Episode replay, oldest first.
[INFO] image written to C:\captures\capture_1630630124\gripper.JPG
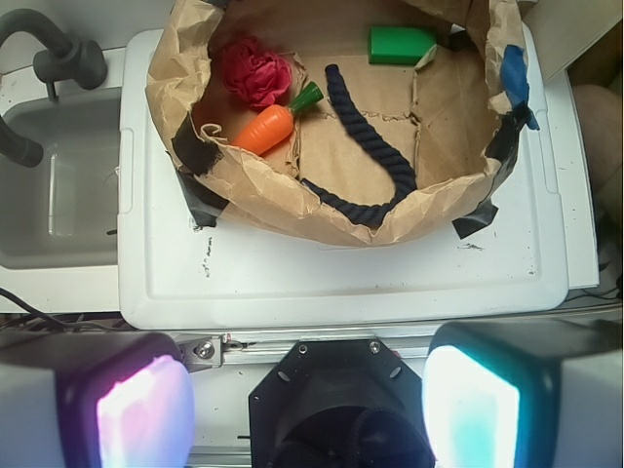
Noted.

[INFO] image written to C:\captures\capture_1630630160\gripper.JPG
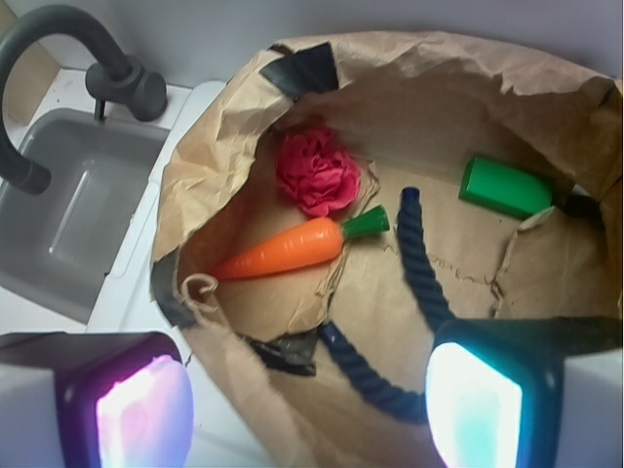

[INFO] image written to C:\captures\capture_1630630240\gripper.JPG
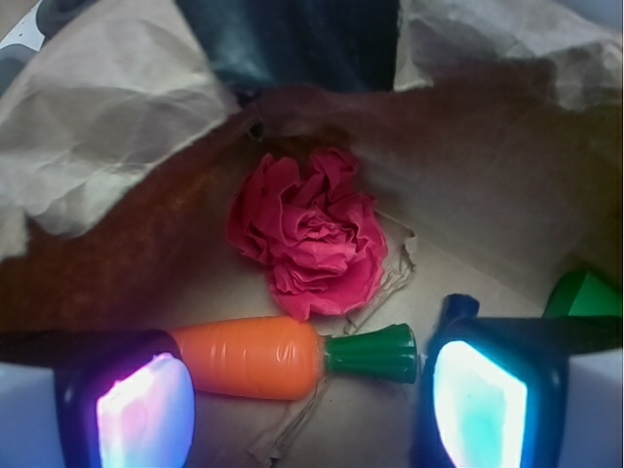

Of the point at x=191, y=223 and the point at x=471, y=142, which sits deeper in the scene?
The point at x=191, y=223 is further.
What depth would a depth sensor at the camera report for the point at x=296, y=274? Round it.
Somewhere near 11 centimetres.
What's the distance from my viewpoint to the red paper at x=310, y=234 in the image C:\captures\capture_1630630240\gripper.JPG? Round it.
About 10 centimetres.
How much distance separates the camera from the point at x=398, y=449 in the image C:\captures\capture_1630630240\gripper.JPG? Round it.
12 centimetres or so.
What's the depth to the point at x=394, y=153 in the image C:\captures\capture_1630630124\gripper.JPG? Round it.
About 27 centimetres from the camera.
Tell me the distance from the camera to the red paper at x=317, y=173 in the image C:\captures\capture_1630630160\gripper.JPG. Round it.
It's about 20 centimetres away.
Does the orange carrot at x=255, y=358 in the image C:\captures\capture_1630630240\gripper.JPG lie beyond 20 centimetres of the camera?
No.
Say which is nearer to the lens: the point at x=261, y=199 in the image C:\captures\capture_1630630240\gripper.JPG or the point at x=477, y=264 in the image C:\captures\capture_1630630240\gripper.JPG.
The point at x=261, y=199 in the image C:\captures\capture_1630630240\gripper.JPG is closest.
